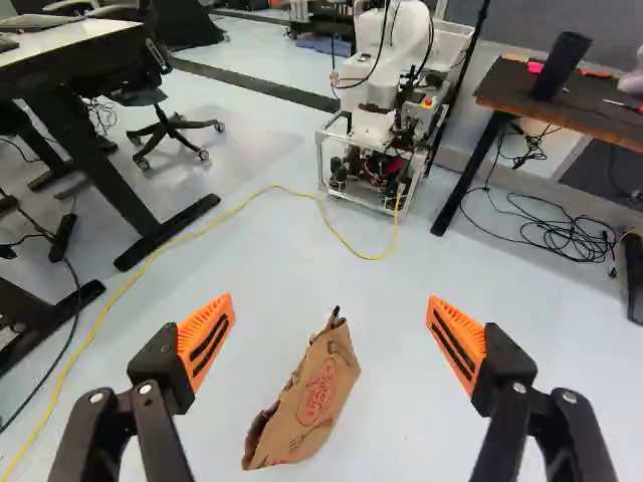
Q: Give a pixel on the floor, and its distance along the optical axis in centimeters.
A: (401, 431), 75 cm
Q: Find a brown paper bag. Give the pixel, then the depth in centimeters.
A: (317, 397), 66 cm
